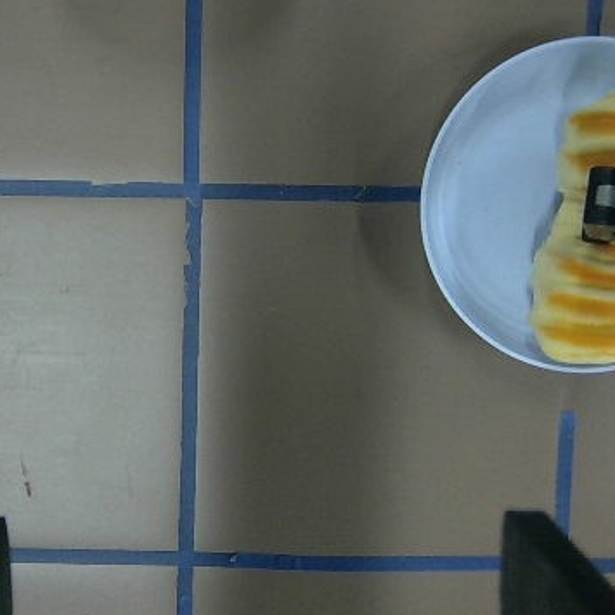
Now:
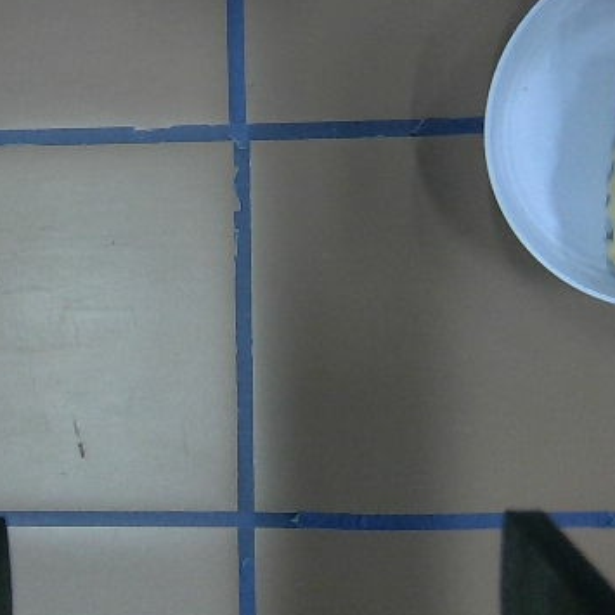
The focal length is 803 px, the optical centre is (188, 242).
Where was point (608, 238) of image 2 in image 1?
[531, 307]
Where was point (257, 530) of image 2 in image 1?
[196, 570]
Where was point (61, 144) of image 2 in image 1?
[20, 195]
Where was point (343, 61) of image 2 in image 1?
[293, 129]
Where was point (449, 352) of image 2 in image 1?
[382, 406]
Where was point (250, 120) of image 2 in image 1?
[203, 180]
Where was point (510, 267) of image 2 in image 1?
[440, 328]
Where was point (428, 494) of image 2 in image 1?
[358, 539]
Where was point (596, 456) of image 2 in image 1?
[514, 507]
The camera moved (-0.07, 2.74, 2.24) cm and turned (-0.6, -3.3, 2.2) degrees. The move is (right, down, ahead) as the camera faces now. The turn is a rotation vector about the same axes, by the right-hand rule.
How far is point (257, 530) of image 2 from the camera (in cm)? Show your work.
Match in image 1: (196, 570)
Lens distortion: small
Corrected for the turn = (196, 570) rotated by (0.6, 3.3, -2.2) degrees = (255, 560)
Disparity in y = 560 - 530 = 30 px
Pixels from centre = 560 - 242 = 318 px
Depth = (focal length * move down - pixels from centre * move ahead) / disparity = (803 * 2.74 - 318 * 2.24) / 30 = (2200.22 - 712.32) / 30 = 1487.9 / 30 = 49.6 cm
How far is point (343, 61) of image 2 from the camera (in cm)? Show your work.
Match in image 1: (293, 129)
Lens distortion: small
Corrected for the turn = (293, 129) rotated by (0.6, 3.3, -2.2) degrees = (336, 114)
Disparity in y = 114 - 61 = 53 px
Pixels from centre = 114 - 242 = -128 px
Depth = (focal length * move down - pixels from centre * move ahead) / disparity = (803 * 2.74 - (-128) * 2.24) / 53 = (2200.22 - (-286.72)) / 53 = 2486.94 / 53 = 46.9 cm
